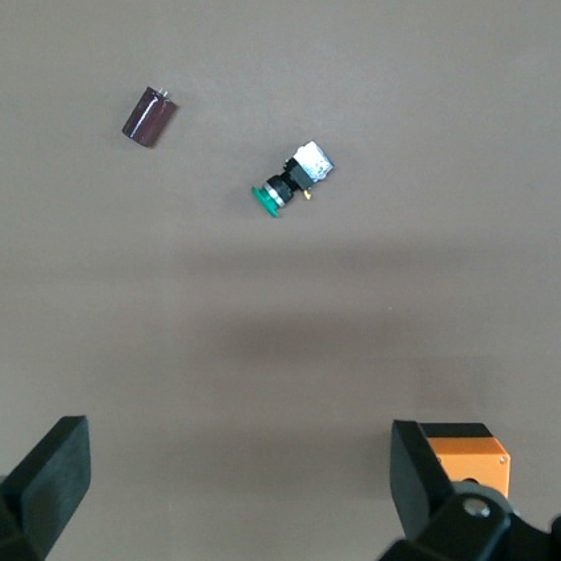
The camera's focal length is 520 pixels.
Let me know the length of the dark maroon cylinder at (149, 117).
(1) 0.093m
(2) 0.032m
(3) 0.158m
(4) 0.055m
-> (4)
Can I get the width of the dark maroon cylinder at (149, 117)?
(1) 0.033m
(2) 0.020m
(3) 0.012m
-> (1)
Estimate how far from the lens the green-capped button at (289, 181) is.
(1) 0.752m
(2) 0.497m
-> (2)
